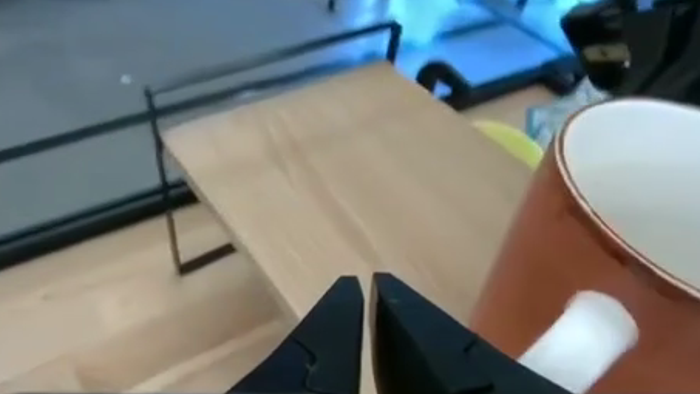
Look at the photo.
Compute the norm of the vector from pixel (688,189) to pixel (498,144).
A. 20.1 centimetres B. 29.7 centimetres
A
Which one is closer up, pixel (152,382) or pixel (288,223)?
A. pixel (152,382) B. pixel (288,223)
B
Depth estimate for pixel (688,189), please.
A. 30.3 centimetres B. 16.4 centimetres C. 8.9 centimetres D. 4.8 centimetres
B
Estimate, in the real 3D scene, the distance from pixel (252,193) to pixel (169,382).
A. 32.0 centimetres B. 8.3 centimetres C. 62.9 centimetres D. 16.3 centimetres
D
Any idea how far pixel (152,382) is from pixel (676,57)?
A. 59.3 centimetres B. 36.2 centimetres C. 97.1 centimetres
B
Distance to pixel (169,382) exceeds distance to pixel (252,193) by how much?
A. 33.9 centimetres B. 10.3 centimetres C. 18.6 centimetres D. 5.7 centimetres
D
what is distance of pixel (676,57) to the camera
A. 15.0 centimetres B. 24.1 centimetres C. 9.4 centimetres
B
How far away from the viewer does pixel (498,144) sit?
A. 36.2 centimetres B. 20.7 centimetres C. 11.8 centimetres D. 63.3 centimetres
A
